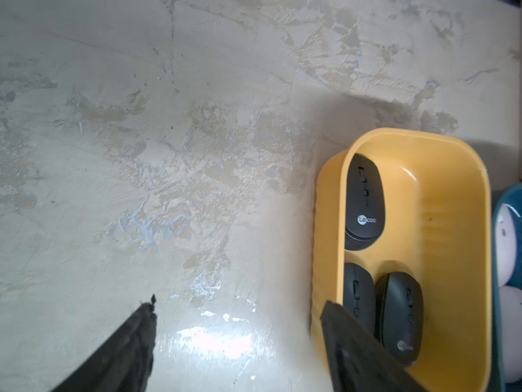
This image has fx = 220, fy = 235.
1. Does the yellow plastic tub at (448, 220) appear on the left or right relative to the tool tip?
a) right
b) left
a
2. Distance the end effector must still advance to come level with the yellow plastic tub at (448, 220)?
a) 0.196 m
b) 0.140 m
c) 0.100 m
b
